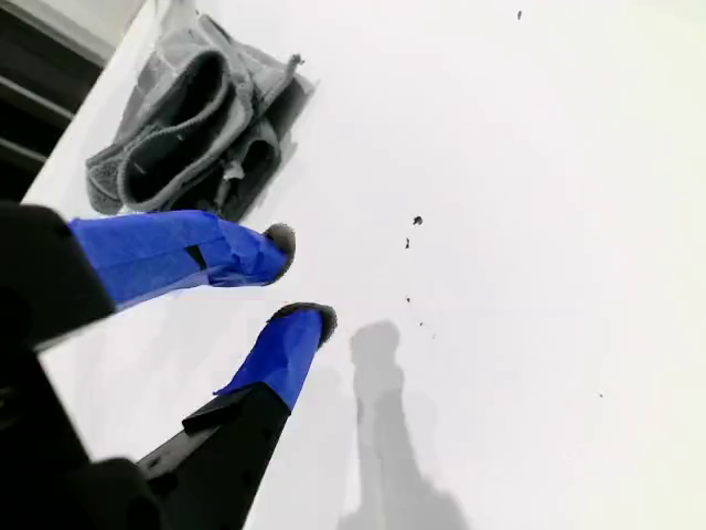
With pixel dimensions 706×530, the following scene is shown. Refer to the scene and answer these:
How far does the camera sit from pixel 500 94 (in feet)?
0.58

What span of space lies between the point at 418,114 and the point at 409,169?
0.081ft

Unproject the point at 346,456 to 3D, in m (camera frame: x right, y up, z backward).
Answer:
(-0.003, -0.063, -0.164)

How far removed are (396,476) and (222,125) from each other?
0.613 ft

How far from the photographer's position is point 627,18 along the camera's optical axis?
0.15 metres

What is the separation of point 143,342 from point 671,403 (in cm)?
26.6

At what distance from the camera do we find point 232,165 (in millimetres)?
253

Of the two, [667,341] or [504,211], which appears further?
[504,211]

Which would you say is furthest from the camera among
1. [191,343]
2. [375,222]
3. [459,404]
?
[191,343]

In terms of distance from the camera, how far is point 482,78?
0.18 m

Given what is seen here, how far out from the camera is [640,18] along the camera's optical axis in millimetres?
150

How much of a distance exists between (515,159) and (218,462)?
0.13 m

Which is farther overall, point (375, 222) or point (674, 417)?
point (375, 222)

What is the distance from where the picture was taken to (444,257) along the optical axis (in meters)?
0.17

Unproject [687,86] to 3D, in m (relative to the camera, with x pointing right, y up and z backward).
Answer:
(0.089, 0.048, -0.134)

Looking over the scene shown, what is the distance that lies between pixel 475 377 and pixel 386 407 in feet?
0.11

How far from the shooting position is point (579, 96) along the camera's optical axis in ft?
0.51

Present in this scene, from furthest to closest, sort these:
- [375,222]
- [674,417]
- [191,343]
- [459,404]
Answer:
[191,343] → [375,222] → [459,404] → [674,417]

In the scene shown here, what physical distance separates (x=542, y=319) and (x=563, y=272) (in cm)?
1.4

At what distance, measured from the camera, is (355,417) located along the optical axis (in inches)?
6.59

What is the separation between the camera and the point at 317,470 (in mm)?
171

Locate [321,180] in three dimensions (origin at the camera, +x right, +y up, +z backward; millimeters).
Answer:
(-16, 38, -226)

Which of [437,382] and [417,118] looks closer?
[437,382]
